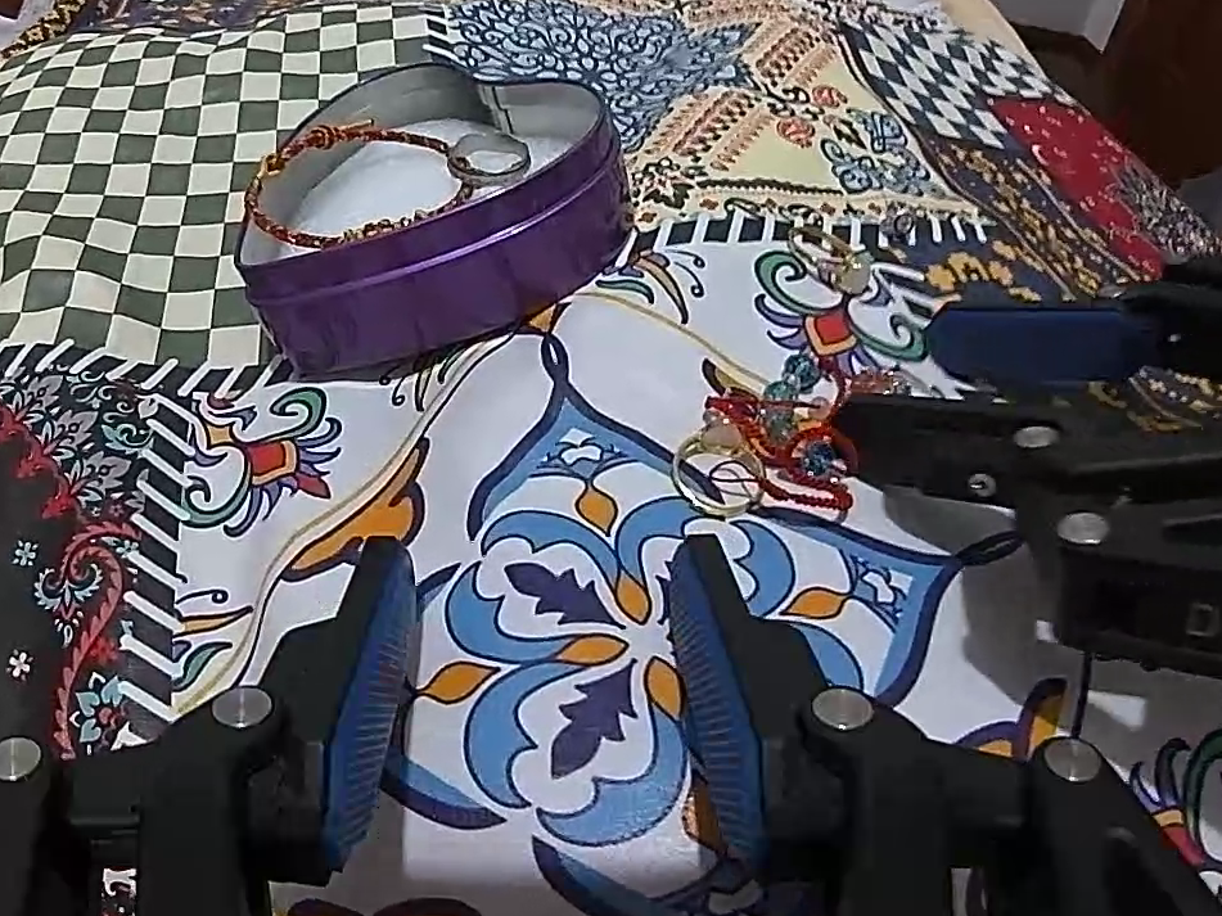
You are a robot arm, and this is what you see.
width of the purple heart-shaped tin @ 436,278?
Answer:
roughly 9.5cm
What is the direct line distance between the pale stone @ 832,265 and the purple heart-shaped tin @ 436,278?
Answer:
roughly 10.4cm
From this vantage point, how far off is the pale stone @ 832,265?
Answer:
roughly 20.1cm
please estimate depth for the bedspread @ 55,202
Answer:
roughly 22.2cm
